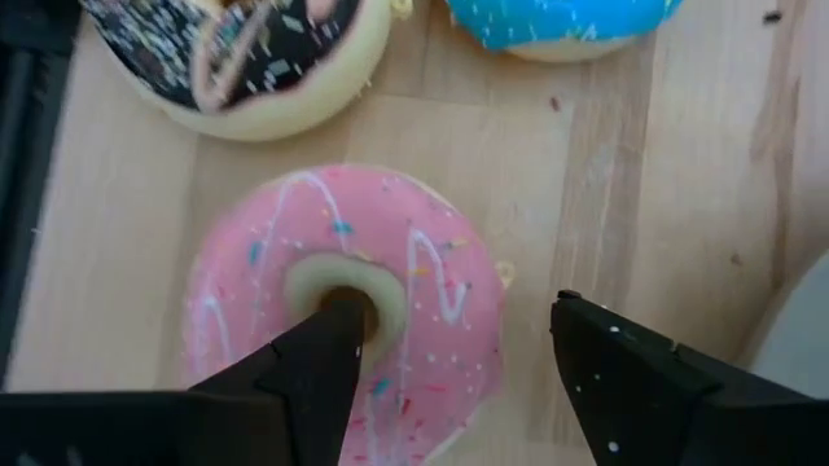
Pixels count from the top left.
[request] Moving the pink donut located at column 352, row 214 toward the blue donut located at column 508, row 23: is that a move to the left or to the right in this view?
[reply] Right.
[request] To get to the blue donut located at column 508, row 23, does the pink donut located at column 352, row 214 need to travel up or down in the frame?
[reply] Up.
